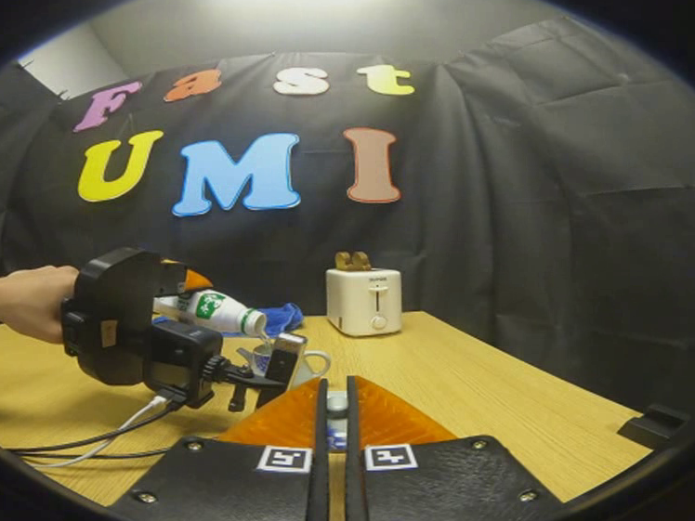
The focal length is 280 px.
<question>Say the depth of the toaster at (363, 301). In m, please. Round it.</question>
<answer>0.56m</answer>
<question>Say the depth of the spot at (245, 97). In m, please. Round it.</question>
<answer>0.73m</answer>
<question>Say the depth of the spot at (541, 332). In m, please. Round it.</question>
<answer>0.60m</answer>
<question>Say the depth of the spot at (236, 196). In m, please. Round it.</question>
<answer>0.73m</answer>
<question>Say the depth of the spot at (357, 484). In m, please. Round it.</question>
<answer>0.05m</answer>
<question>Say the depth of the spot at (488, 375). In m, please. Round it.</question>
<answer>0.33m</answer>
